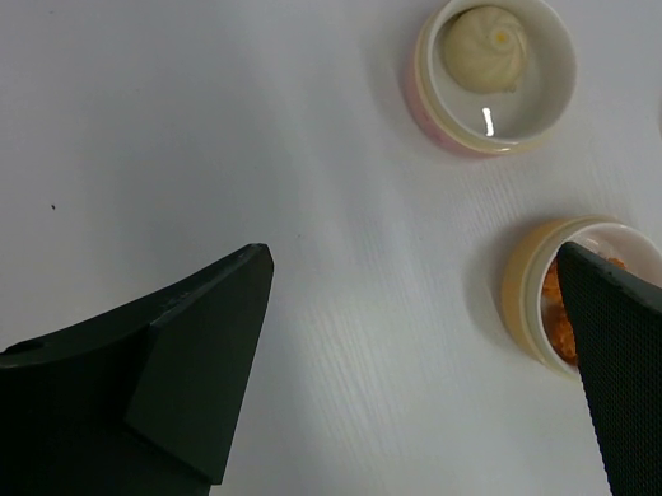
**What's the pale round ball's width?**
Roughly 5.9 cm.

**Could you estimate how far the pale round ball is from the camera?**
I'd say 33.0 cm.

